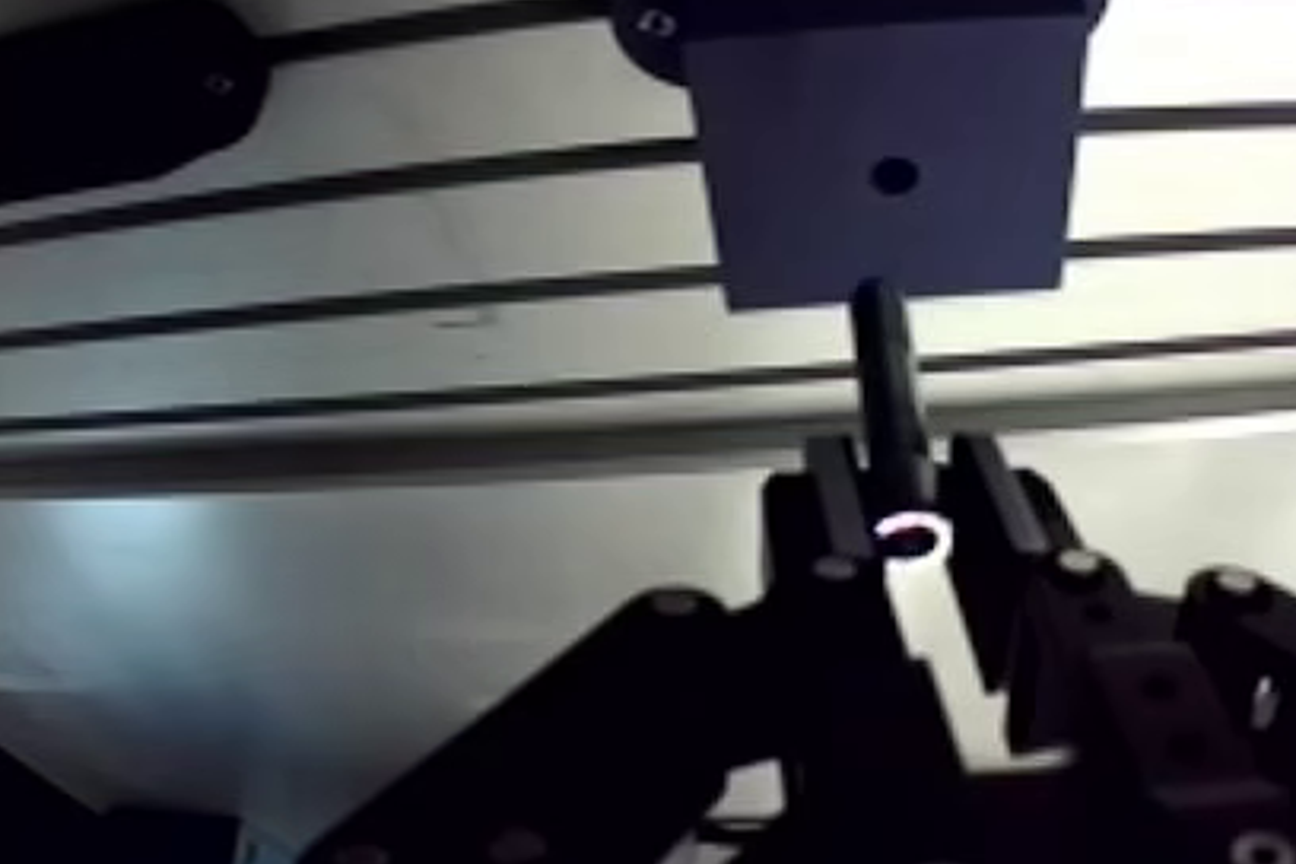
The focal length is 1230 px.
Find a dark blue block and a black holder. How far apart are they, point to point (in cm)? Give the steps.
Dark blue block: at (887, 68), depth ≈ 21.5 cm
Black holder: at (96, 96), depth ≈ 28.6 cm
Gap in the image plane ≈ 19.0 cm
Depth gap = 28.6 - 21.5 = 7.1 cm
Distance = √(gap in the image plane² + depth gap²) = √(19.0² + 7.1²) = 20.3 cm
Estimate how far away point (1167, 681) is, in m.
0.106
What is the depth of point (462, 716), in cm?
60.1
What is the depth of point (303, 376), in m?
0.404
